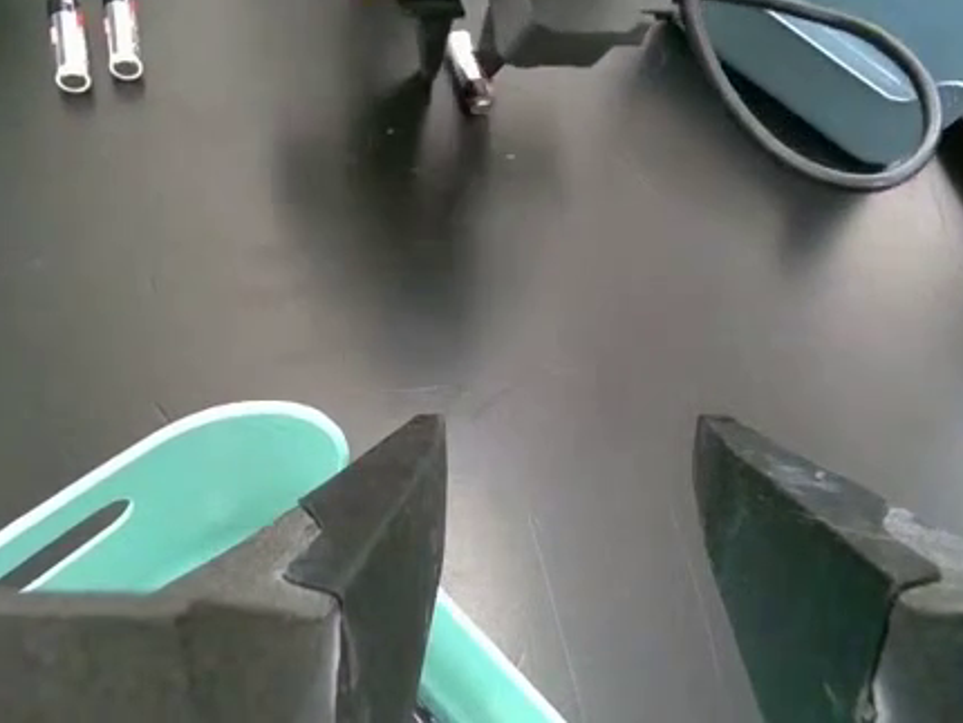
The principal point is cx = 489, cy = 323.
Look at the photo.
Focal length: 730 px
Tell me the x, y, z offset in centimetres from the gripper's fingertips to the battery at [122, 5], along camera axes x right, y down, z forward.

(-19.0, -17.2, 23.7)

